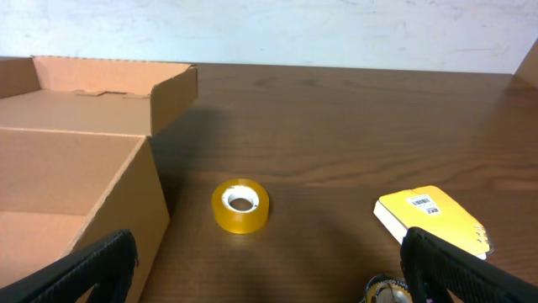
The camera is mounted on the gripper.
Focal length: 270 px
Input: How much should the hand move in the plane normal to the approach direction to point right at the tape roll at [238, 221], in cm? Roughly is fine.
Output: 3 centimetres to the left; 9 centimetres down
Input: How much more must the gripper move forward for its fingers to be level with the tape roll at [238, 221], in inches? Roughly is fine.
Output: 5 inches
